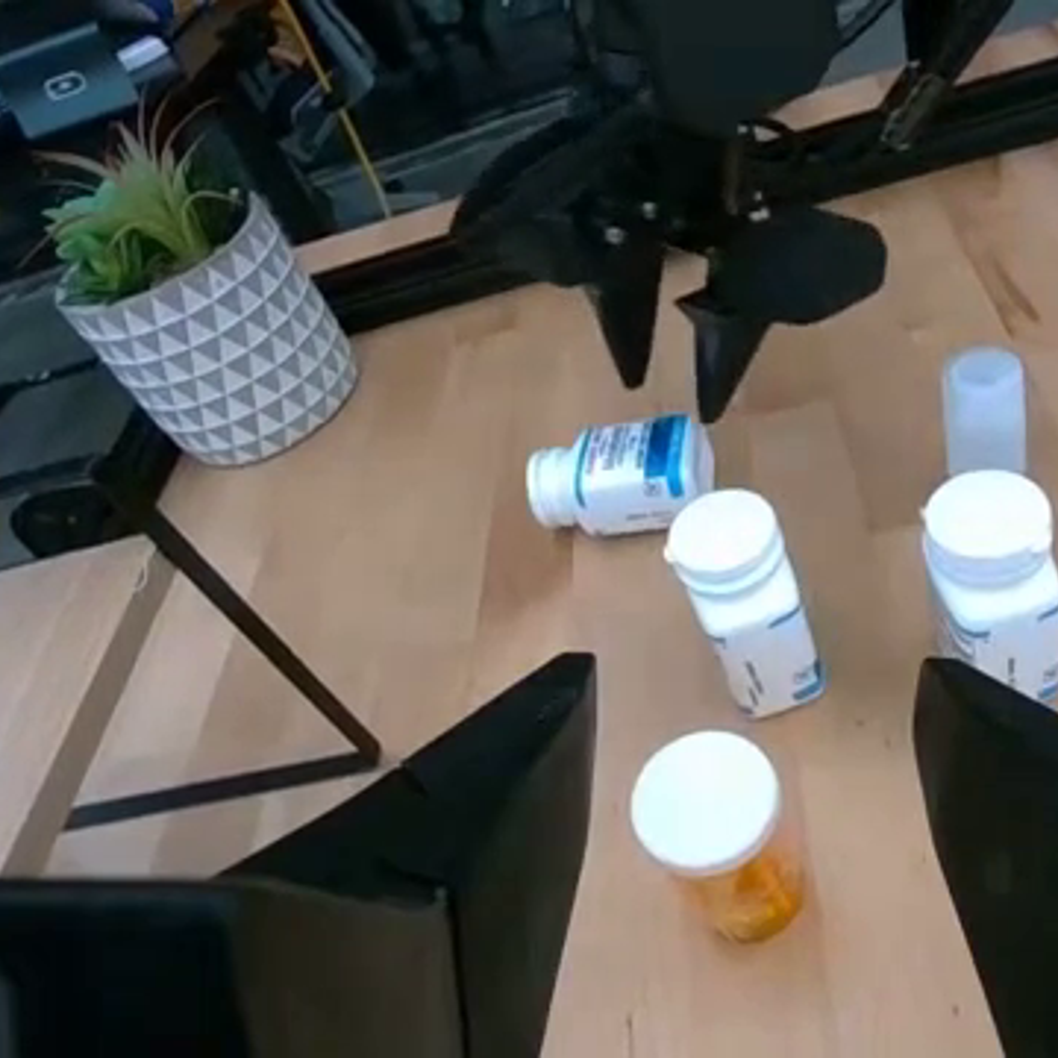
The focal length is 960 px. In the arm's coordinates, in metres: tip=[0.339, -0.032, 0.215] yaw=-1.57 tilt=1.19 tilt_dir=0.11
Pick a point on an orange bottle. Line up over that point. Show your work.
Orange bottle: at (718, 839)
Where the gripper would land: below the picture
Gap right in the picture ≈ -0.040 m
Gap up in the picture ≈ 0.078 m
Picture right, in the arm's axes = (cos(yaw), sin(yaw)) = (cos(-1.57), sin(-1.57)) = (0.001, -1.000)
Picture up, in the arm's axes = (-sin(yaw), cos(yaw)) = (1.000, 0.001)
Move = gap right × picture right + gap up × picture up = -0.040 × (0.001, -1.000) + 0.078 × (1.000, 0.001) = (0.078, 0.040) m
Target = tip + move = (0.339, -0.032) + (0.078, 0.040) = (0.417, 0.008) m
Distance to move = √(0.078² + 0.040²) = 0.088 m
Lined up before the move (within 0.02 m)? 0.088 ≥ 0.02, so no
